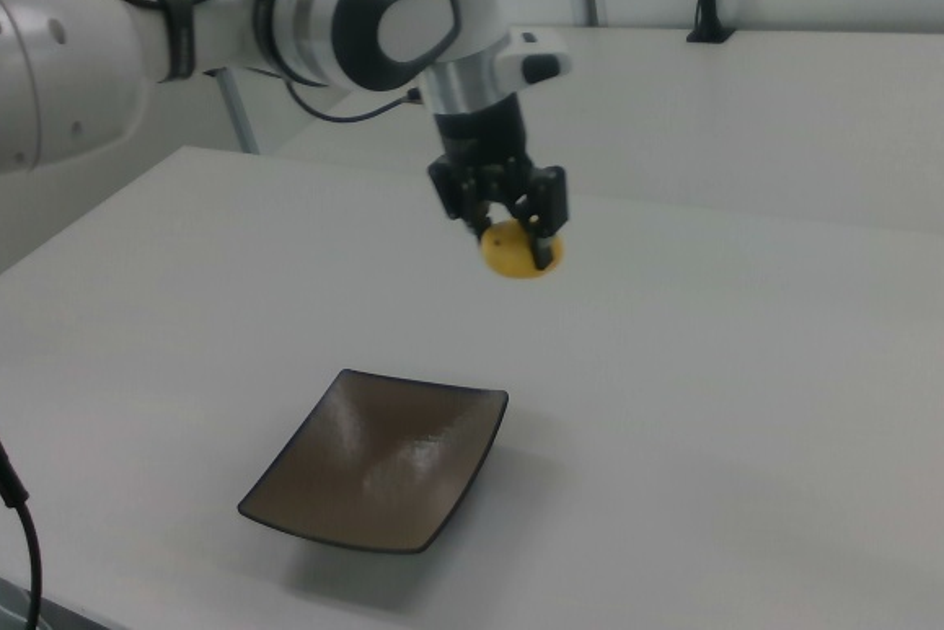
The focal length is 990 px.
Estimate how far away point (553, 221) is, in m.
0.861
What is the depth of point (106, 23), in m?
0.564
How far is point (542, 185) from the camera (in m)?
0.841
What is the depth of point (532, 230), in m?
0.884
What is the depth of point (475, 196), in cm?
89.4
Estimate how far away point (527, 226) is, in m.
0.884
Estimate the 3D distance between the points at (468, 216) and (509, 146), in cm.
10.9
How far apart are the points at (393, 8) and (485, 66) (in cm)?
11.5
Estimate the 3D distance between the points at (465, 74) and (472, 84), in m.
0.010
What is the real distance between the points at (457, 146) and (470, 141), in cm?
1.4
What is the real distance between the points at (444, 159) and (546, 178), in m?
0.124
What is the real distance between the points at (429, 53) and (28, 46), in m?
0.288
